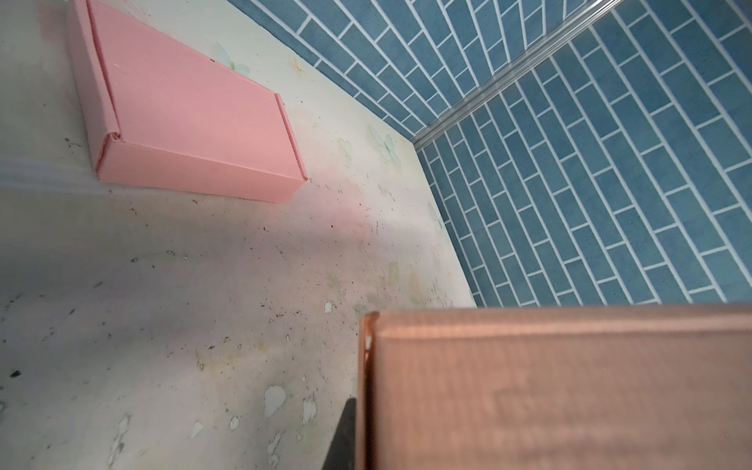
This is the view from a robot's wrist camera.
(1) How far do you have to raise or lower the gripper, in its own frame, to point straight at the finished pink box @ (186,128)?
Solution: up 3.2 inches
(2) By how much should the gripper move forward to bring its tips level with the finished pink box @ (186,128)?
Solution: 5.8 inches
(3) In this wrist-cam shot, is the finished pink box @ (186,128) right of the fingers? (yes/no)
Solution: no
